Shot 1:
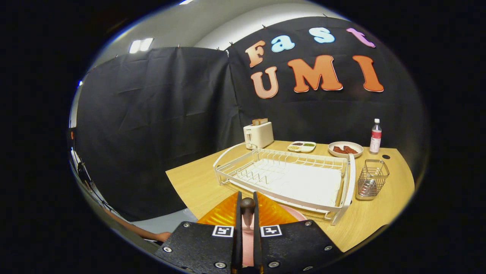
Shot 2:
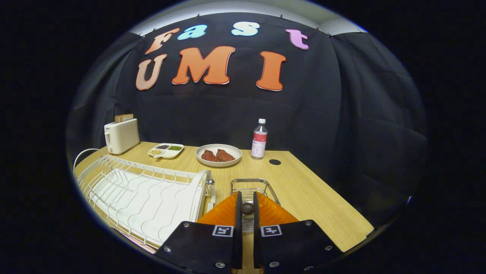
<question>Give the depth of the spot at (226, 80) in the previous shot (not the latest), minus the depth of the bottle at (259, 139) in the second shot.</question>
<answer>566 mm.</answer>
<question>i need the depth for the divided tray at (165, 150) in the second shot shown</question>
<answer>466 mm.</answer>
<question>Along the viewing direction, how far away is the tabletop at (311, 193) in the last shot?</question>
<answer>306 mm.</answer>
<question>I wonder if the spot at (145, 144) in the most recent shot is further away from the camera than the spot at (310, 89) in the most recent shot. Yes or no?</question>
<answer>No.</answer>
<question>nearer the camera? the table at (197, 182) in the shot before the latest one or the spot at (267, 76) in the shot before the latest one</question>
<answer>The table at (197, 182) in the shot before the latest one.</answer>
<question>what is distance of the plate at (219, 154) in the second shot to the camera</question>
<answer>481 mm.</answer>
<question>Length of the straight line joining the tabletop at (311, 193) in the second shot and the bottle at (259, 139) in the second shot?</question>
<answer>311 mm.</answer>
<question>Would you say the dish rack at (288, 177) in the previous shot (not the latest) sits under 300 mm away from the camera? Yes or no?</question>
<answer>No.</answer>
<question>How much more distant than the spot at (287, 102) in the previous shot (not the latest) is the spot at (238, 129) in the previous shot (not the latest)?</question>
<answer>379 mm.</answer>
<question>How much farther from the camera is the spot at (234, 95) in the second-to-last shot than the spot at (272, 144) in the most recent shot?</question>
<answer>447 mm.</answer>
